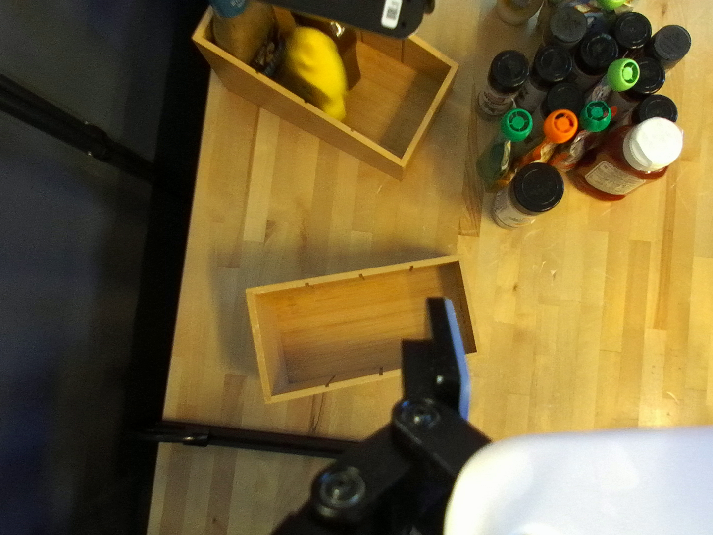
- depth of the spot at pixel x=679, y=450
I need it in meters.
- approximately 0.074 meters
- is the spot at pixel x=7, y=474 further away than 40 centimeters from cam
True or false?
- true
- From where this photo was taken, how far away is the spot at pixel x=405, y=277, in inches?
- approximately 26.3 inches
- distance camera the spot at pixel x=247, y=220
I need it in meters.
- approximately 0.699 meters
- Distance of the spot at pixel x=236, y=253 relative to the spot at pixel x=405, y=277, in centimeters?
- approximately 22.4 centimeters
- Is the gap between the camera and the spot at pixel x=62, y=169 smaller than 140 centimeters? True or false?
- true
